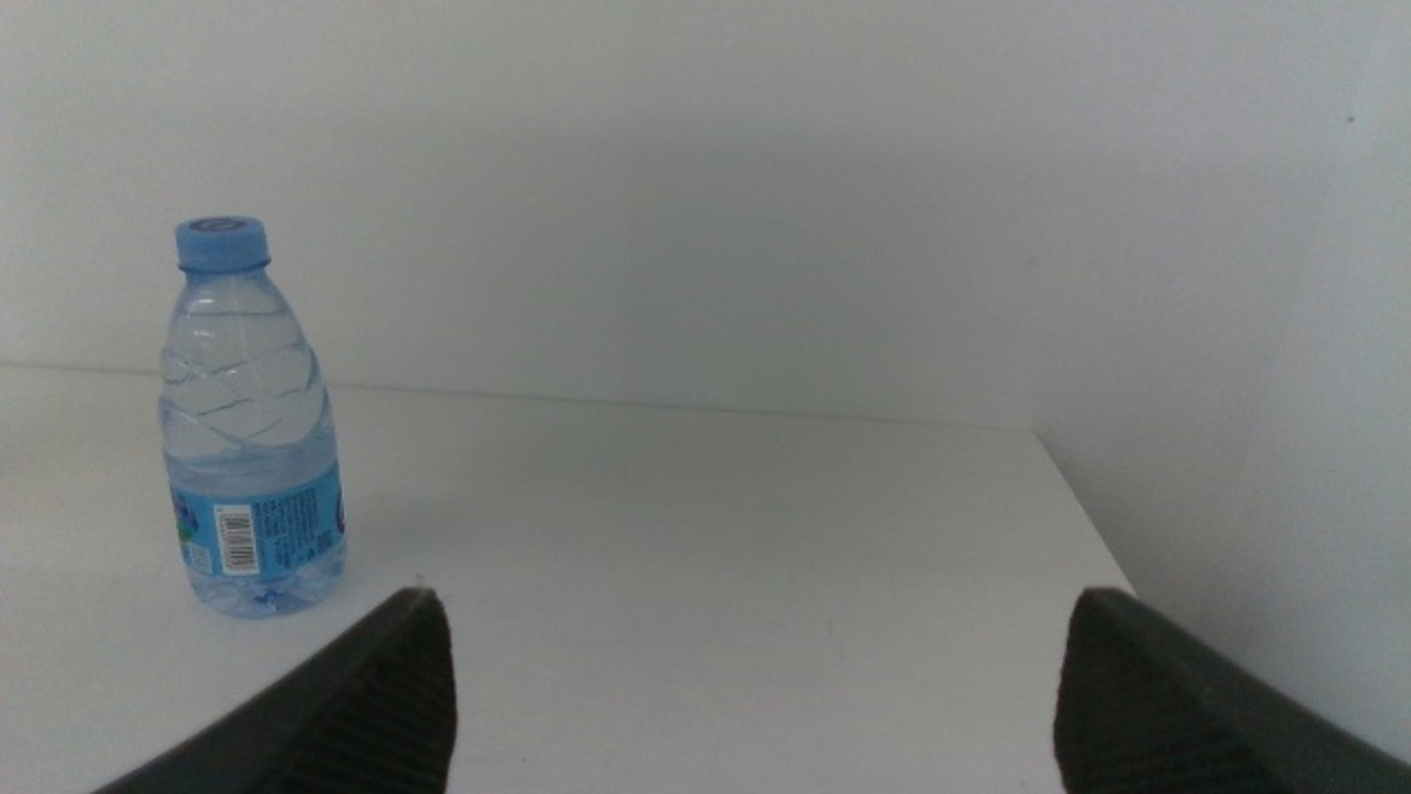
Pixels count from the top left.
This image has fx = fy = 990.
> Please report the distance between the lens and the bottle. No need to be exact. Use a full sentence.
The distance between the lens and the bottle is 394 mm.
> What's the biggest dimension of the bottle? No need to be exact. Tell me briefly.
In real life, the bottle is about 166 mm long.
